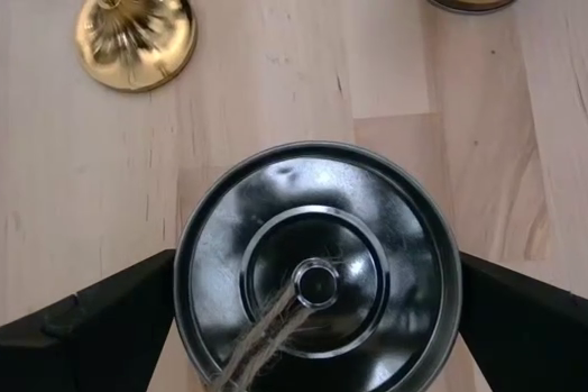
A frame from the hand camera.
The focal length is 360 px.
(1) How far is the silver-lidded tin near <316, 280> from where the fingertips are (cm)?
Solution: 2 cm.
